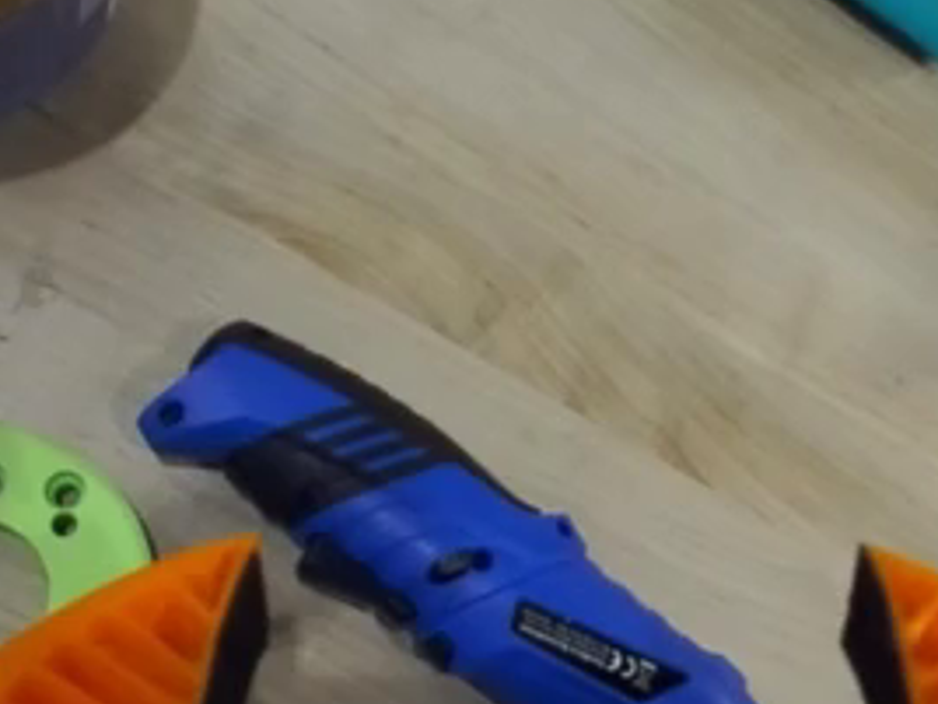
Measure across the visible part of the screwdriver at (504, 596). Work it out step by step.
Physical size ≈ 5.1 cm
Opposite edges: (452, 670), (562, 516)
Apparent size = √((562 − 452)² + (670 − 516)²) = 189 px
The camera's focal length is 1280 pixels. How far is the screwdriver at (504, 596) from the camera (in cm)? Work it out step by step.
Distance from the camera = focal length × physical size / apparent size = 1280 × 5.1 / 189 = 34.5 cm
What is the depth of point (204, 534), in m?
0.362
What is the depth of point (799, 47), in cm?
45.0
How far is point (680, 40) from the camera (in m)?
0.436
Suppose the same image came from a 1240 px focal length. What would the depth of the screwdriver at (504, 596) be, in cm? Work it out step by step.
Distance from the camera = focal length × physical size / apparent size = 1240 × 5.1 / 189 = 33.5 cm
